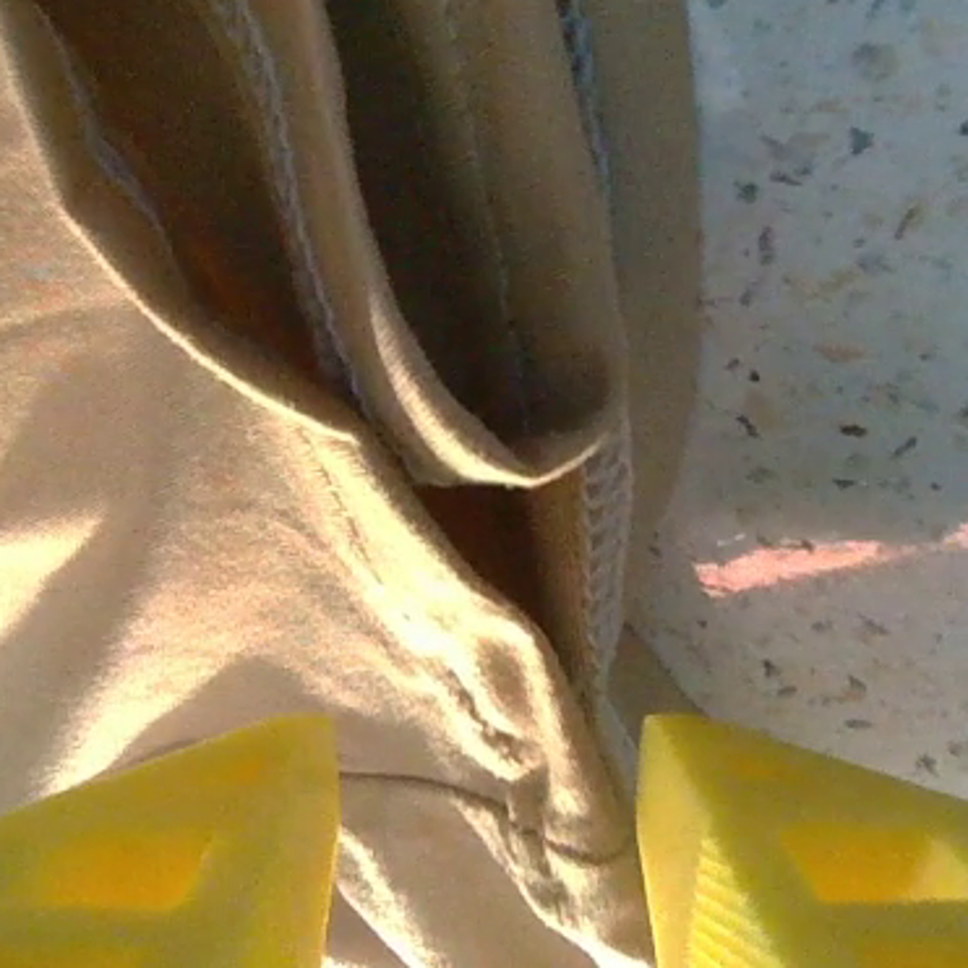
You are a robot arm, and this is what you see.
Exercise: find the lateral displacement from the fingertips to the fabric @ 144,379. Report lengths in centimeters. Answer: left 4.0 centimeters
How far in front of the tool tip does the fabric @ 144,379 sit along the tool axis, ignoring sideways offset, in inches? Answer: 1.5 inches
